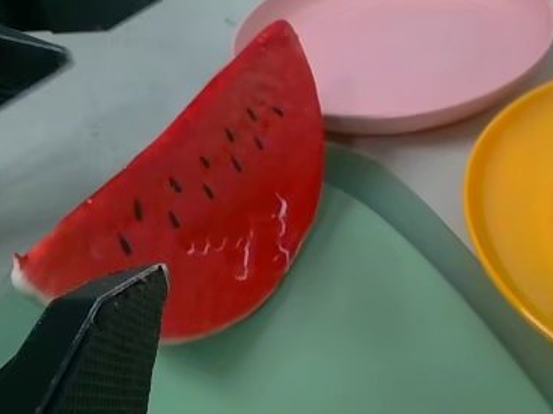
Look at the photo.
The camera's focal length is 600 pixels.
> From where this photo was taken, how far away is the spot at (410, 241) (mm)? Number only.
259
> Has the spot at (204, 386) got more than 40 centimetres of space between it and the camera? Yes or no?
No.
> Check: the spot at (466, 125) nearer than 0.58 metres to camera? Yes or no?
Yes.
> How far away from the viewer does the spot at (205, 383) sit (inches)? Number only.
9.1
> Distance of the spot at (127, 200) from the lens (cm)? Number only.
21.0
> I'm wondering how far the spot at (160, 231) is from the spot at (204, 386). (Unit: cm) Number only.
6.4
